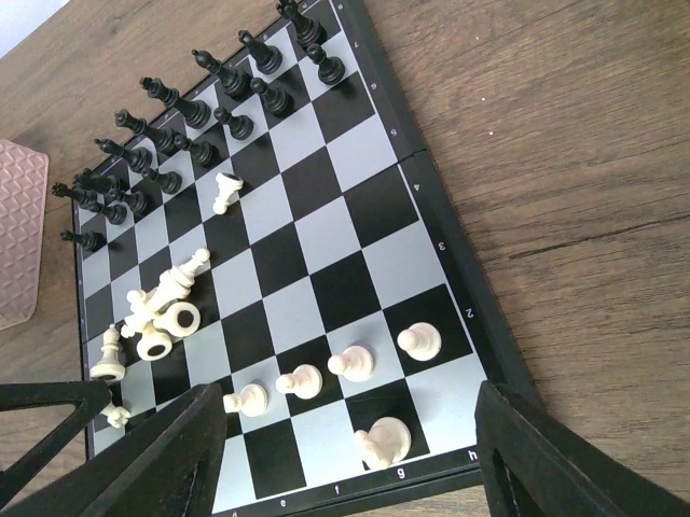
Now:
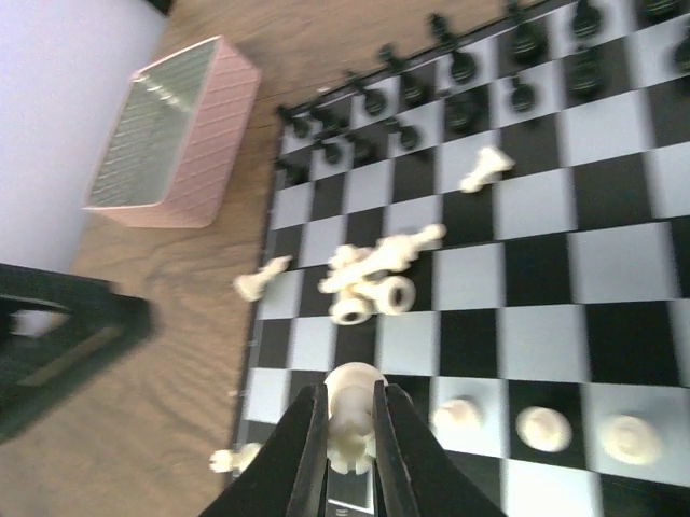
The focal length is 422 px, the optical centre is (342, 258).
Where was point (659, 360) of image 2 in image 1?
[365, 296]
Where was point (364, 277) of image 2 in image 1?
[157, 312]
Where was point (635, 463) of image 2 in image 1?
[364, 379]
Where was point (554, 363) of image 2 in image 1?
[303, 327]
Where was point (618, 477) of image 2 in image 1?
[358, 395]
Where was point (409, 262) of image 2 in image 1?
[188, 287]
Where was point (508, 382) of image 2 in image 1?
[277, 357]
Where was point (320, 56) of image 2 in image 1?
[97, 129]
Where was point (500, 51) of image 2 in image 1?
[219, 95]
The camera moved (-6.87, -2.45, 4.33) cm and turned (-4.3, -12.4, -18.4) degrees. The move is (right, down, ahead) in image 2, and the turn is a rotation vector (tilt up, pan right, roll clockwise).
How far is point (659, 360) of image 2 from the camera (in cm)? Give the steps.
Match in image 1: (365, 296)
Lens distortion: small
Without the rotation = (365, 296) rotated by (4.3, 12.4, 18.4) degrees = (449, 286)
Disparity in x = 449 - 659 = -210 px
Pixels from centre = 449 - 342 = 107 px
Depth = (focal length × move right - pixels from centre × move ahead) / disparity = (422 × (-6.87) - 107 × 4.33) / (-210) = (-2899.14 - 463.31) / (-210) = -3362.45 / (-210) = 16.0 cm
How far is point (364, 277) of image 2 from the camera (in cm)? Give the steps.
Match in image 1: (157, 312)
Lens distortion: small
Without the rotation = (157, 312) rotated by (4.3, 12.4, 18.4) degrees = (255, 235)
Disparity in x = 255 - 364 = -109 px
Pixels from centre = 255 - 342 = -87 px
Depth = (focal length × move right - pixels from centre × move ahead) / disparity = (422 × (-6.87) - (-87) × 4.33) / (-109) = (-2899.14 - (-376.71)) / (-109) = -2522.43 / (-109) = 23.1 cm
